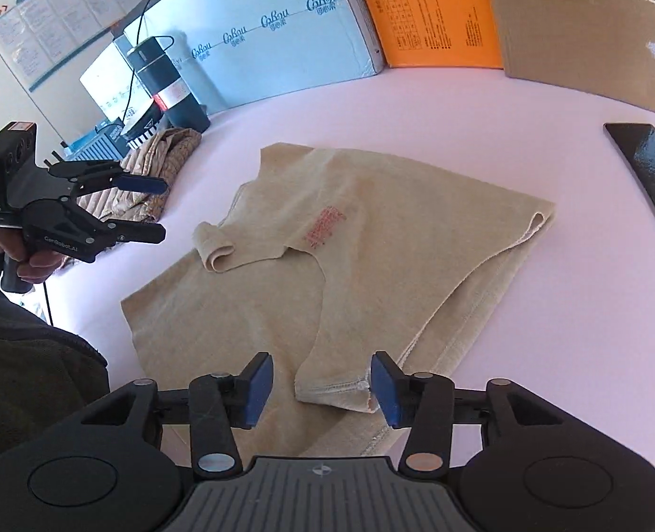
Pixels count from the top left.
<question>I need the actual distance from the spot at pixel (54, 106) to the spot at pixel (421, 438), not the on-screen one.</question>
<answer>Best guess: 110.3 in.</answer>
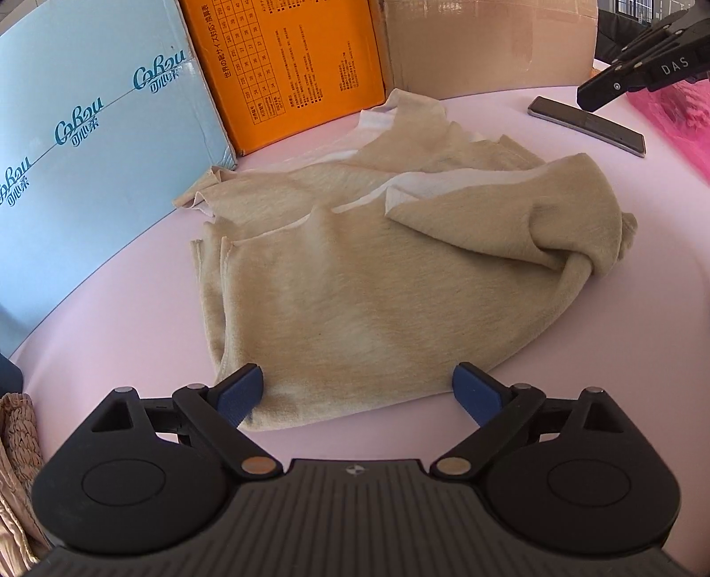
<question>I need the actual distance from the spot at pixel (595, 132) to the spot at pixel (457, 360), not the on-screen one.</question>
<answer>Best guess: 13.5 in.</answer>
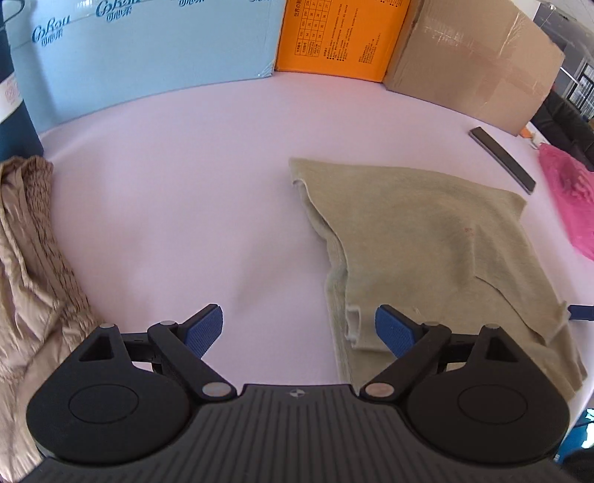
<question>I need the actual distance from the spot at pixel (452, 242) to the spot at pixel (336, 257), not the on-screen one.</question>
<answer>Best guess: 4.7 in.</answer>
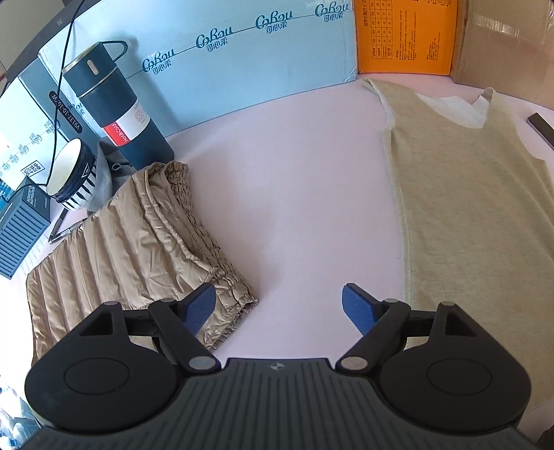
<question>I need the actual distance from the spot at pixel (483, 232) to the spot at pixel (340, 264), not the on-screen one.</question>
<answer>Best guess: 6.7 in.</answer>
